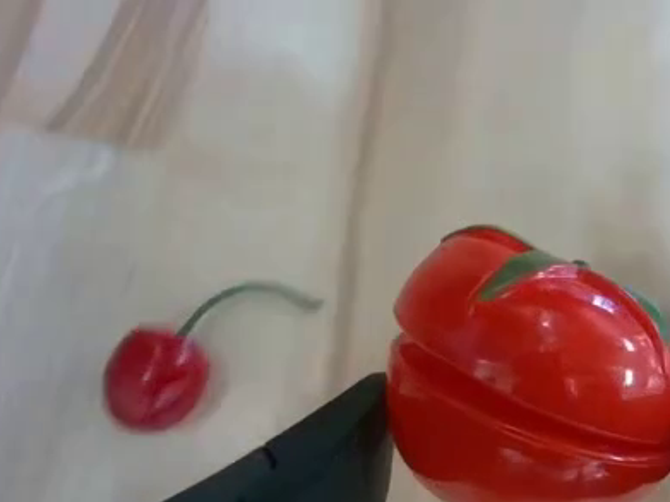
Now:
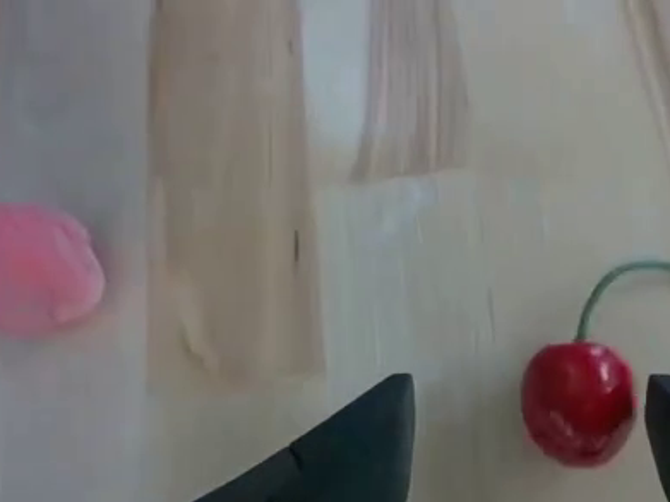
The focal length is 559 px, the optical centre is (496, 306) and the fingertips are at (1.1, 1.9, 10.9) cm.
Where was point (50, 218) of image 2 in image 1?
out of view
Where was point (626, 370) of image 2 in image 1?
[205, 364]
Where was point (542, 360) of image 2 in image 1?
[137, 341]
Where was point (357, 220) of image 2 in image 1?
[35, 164]
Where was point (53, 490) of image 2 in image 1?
out of view
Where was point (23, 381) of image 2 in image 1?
out of view
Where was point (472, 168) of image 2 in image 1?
[162, 155]
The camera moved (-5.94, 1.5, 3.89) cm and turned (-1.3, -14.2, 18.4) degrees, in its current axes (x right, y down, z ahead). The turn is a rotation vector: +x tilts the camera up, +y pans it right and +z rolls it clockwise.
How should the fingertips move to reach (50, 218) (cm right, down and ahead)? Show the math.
Match in image 1: out of view, so can't triangulate
Depth by eye ~ 13.5 cm
Right of the camera = (x - centre x) * depth / focal length = (50 - 496) * 13.5 / 559 = -10.8 cm
Down from the camera = (y - centre y) * depth / focal length = (218 - 306) * 13.5 / 559 = -2.1 cm
From the fingertips = (right, down, depth) - fingertips = (-10.8, -2.1, 13.5) - (1.1, 1.9, 10.9) = (-11.9, -4.0, 2.6) cm
Would closing now pinch that exact spot? no
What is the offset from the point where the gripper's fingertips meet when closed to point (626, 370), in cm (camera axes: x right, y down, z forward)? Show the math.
Match in image 1: (205, 364)
Lens distortion: small
Corrected for the turn = (205, 364) rotated by (1.3, 14.2, -18.4) degrees = (390, 407)
Shift in x = 390 - 626 = -236 px
Pixels from centre = 390 - 496 = -106 px
Depth = (focal length * move right - pixels from centre * move ahead) / shift = (559 * (-5.94) - (-106) * 3.89) / (-236) = (-3320.46 - (-412.34)) / (-236) = -2908.12 / (-236) = 12.3 cm
Right of the camera = (x - centre x) * depth / focal length = (626 - 496) * 12.3 / 559 = 2.9 cm
Down from the camera = (y - centre y) * depth / focal length = (370 - 306) * 12.3 / 559 = 1.4 cm
From the fingertips = (right, down, depth) - fingertips = (2.9, 1.4, 12.3) - (1.1, 1.9, 10.9) = (1.8, -0.5, 1.4) cm
Would closing now pinch that exact spot? maybe
